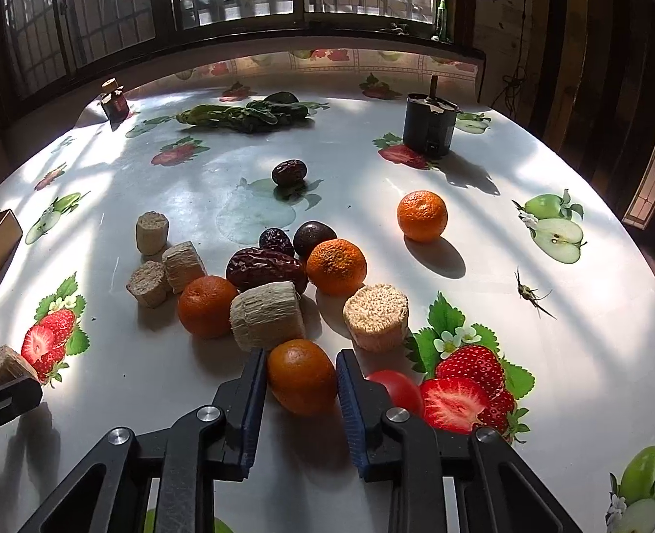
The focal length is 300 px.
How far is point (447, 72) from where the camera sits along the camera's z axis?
17.75 inches

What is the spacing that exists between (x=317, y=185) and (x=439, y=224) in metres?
0.11

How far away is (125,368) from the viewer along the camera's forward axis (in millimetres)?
128

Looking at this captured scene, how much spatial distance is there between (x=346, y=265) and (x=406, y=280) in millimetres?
46

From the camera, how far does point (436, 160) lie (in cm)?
29.5

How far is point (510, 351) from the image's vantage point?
142 mm

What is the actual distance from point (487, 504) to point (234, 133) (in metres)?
0.40

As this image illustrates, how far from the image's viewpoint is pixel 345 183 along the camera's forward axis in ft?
0.82

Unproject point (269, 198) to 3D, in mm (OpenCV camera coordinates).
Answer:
(-46, -55, 234)

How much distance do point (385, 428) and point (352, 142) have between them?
0.997 ft

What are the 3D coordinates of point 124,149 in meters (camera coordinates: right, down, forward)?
(-0.286, -0.174, 0.336)

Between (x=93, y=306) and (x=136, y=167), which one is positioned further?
(x=136, y=167)

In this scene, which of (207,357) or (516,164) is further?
(516,164)

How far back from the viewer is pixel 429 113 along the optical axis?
0.27m

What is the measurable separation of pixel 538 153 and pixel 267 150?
32.2 centimetres

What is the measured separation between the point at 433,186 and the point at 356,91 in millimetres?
322

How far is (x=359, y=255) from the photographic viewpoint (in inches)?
6.22

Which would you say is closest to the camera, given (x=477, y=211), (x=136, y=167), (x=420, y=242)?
(x=420, y=242)

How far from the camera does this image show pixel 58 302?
15.3cm

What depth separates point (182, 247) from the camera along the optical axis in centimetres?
15.7

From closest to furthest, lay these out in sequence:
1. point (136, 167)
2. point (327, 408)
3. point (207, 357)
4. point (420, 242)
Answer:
1. point (327, 408)
2. point (207, 357)
3. point (420, 242)
4. point (136, 167)

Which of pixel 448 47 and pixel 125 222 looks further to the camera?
pixel 448 47

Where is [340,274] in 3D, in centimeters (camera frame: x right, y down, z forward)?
(0.7, 0.4, 15.1)
